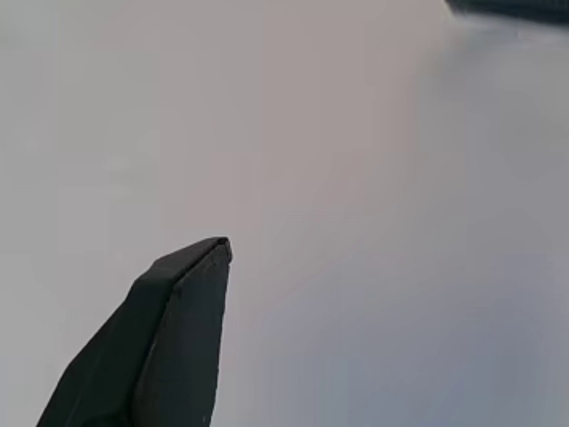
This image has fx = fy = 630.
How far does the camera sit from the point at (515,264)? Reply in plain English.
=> Somewhere near 213mm.
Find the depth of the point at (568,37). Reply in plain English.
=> It's about 240mm away.
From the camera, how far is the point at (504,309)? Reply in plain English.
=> I'd estimate 209mm.
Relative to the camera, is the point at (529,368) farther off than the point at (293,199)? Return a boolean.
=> False
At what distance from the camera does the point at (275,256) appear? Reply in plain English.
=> Maybe 244mm.
